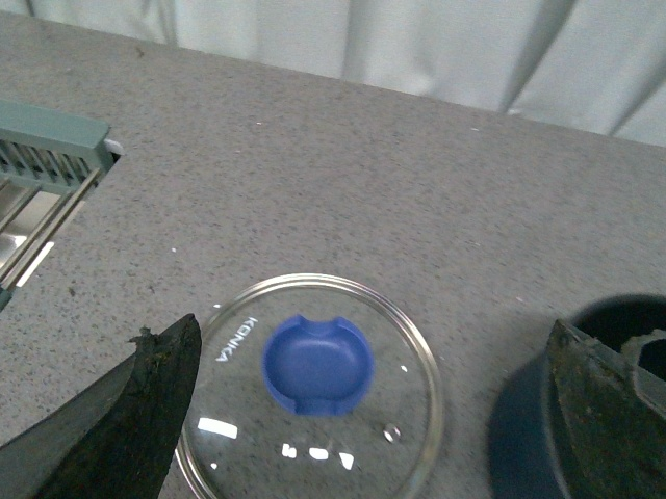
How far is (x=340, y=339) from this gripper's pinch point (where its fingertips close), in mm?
138

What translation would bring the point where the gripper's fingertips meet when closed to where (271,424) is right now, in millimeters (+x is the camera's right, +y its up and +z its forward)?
(-48, -84, 150)

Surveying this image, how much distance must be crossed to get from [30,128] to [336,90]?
307 millimetres

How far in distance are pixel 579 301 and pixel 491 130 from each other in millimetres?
215

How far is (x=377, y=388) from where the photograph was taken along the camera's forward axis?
0.890 feet

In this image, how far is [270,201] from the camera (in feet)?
1.186

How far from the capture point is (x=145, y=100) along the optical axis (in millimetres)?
428

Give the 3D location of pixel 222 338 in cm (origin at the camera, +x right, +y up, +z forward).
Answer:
(-7.5, -5.6, 28.1)

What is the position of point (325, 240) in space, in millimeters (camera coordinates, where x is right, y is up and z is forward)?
(-6, 13, 342)

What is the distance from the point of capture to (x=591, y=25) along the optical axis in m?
0.379

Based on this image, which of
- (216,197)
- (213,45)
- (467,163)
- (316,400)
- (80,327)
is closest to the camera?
(316,400)

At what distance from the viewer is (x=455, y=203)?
0.384 meters

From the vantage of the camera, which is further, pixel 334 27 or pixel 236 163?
pixel 334 27

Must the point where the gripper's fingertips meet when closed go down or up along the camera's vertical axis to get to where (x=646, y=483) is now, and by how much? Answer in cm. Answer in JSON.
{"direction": "down", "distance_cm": 2.1}

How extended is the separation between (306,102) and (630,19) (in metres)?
0.312

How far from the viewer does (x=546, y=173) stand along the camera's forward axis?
0.422 metres

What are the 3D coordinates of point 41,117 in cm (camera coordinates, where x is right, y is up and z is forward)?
(-27.9, 13.2, 39.3)

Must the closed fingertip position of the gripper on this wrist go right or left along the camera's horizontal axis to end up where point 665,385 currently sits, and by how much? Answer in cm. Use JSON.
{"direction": "right", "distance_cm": 5.0}

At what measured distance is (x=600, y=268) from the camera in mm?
355

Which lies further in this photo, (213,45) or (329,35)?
(213,45)

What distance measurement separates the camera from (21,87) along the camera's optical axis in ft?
1.392

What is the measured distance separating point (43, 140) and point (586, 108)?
1.837 ft

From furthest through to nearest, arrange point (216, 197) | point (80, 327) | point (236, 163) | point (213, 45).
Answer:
1. point (213, 45)
2. point (236, 163)
3. point (216, 197)
4. point (80, 327)

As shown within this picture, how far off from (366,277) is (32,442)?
273 millimetres

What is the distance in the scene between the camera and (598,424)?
0.082 m

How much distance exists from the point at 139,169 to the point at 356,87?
255 mm
